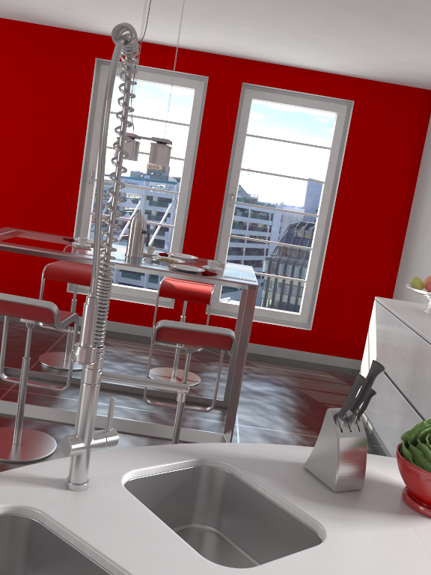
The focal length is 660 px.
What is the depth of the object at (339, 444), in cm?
164.2
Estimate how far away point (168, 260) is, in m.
4.111
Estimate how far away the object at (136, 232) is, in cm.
410.3
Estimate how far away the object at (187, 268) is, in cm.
389.6
